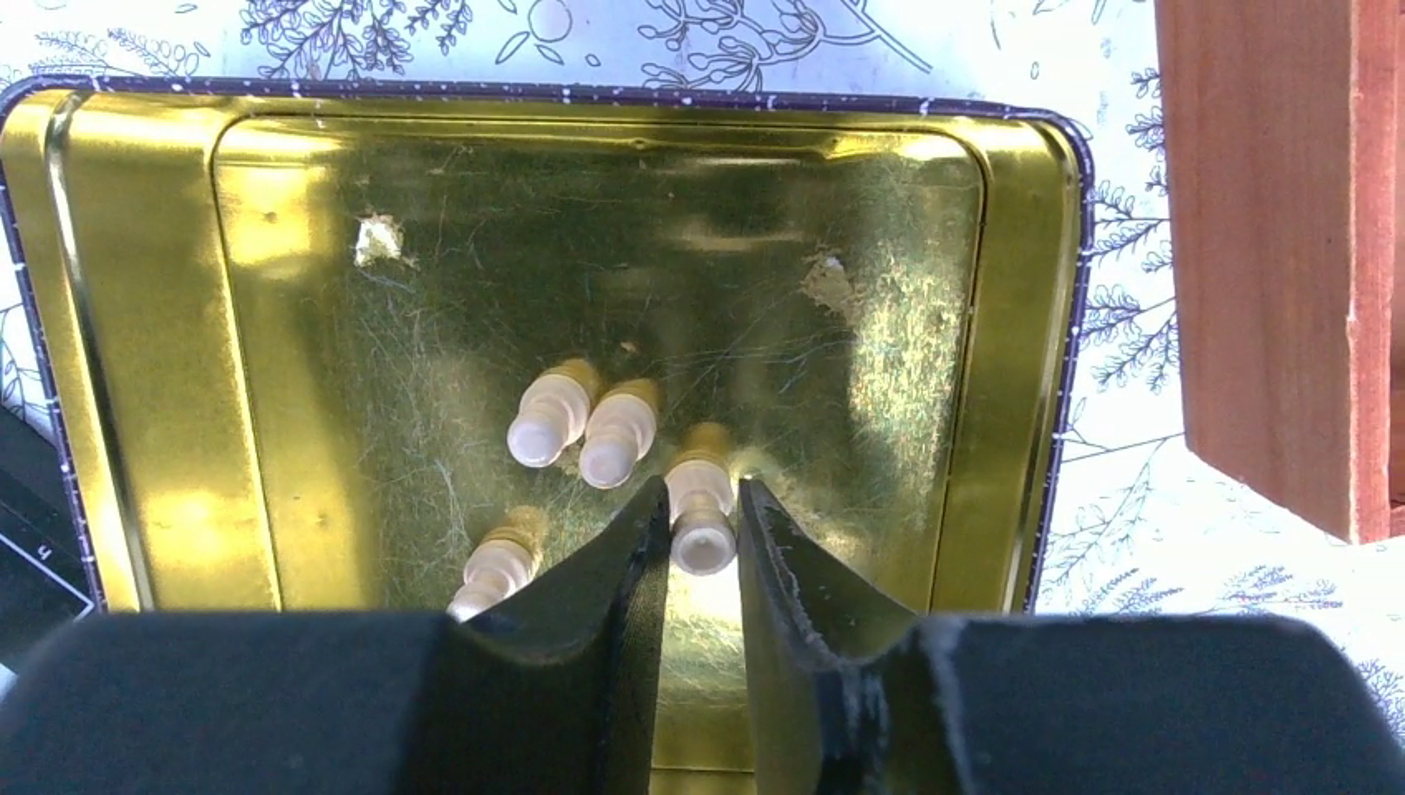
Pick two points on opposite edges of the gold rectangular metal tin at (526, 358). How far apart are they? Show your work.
Real size ~ 16.9 cm
Edge pixels: (46, 347), (1062, 372)
Size in pixels = sqrt((1062 - 46)**2 + (372 - 347)**2) = 1016 px
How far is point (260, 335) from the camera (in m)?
0.17
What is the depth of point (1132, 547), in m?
0.18
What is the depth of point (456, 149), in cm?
15.4
